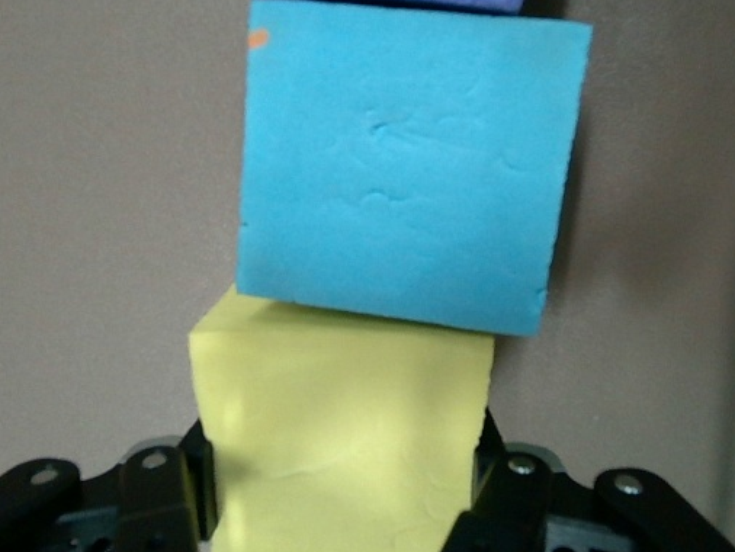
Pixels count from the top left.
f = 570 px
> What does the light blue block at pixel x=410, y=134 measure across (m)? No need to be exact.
0.06 m
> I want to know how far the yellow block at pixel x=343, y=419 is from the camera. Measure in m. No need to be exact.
0.12 m
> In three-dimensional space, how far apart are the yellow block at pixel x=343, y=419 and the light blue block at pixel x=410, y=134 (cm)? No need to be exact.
6 cm
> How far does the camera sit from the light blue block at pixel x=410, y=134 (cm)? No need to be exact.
10 cm
